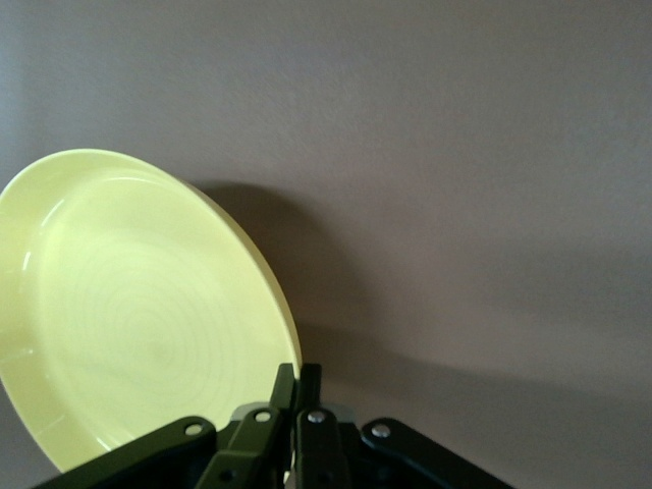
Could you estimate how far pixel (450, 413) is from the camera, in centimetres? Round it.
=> about 19 centimetres
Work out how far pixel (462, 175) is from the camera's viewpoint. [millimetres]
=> about 171 millimetres
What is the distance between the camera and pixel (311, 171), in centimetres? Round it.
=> about 19 centimetres
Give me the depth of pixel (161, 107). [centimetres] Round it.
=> about 21 centimetres
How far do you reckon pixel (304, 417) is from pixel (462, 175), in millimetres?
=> about 117 millimetres
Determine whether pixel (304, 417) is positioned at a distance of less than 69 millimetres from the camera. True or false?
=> false
